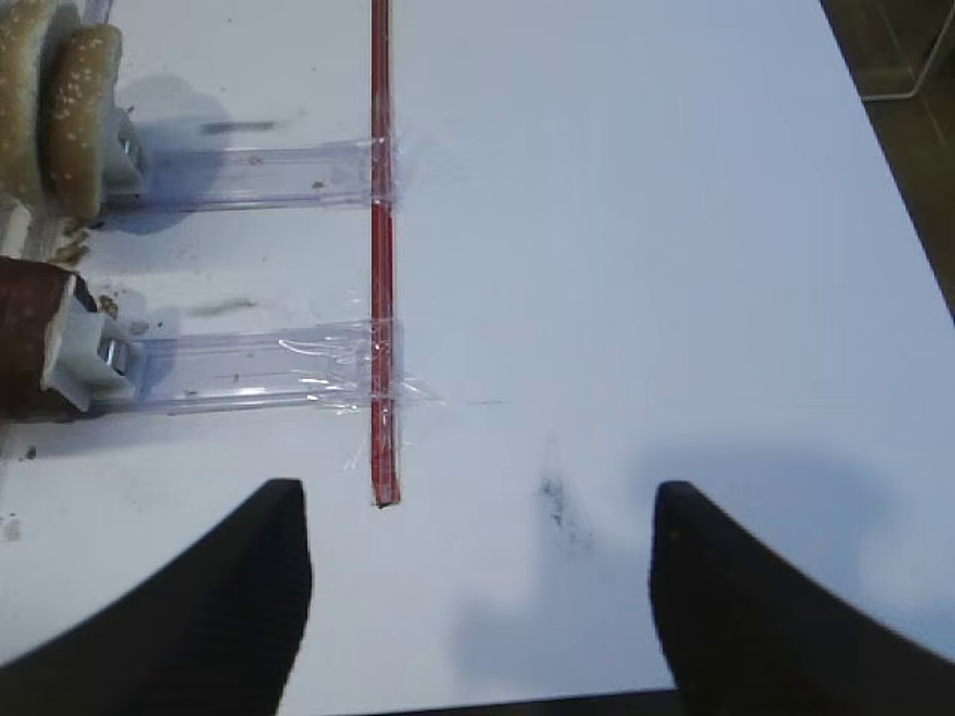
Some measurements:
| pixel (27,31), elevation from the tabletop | 0.10 metres |
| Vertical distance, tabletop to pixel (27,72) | 0.09 metres |
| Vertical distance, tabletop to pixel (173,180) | 0.00 metres |
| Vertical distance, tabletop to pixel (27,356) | 0.05 metres |
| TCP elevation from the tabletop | 0.18 metres |
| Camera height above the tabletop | 0.30 metres |
